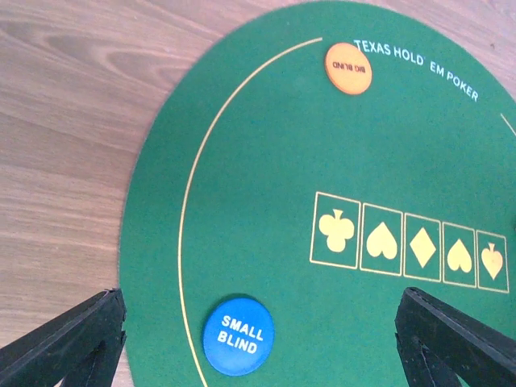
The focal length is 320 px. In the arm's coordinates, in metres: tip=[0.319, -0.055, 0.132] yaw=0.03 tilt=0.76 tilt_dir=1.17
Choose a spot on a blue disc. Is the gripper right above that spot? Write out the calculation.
Blue disc: pixel (239, 330)
Going straight down, the gripper lands at: (191, 289)
Gap right in the picture ≈ 0.031 m
Gap up in the picture ≈ -0.026 m
Picture right, in the arm's axes = (cos(yaw), sin(yaw)) = (cos(0.03), sin(0.03)) = (1.000, 0.030)
Picture up, in the arm's axes = (-sin(yaw), cos(yaw)) = (-0.030, 1.000)
Move = gap right × picture right + gap up × picture up = 0.031 × (1.000, 0.030) + (-0.026) × (-0.030, 1.000) = (0.032, -0.025) m
New position = tip + move = (0.319, -0.055) + (0.032, -0.025) = (0.351, -0.080) m
Distance to move = √(0.032² + (-0.025)²) = 0.041 m
Lined up (within 0.02 m)? 0.041 ≥ 0.02, so no
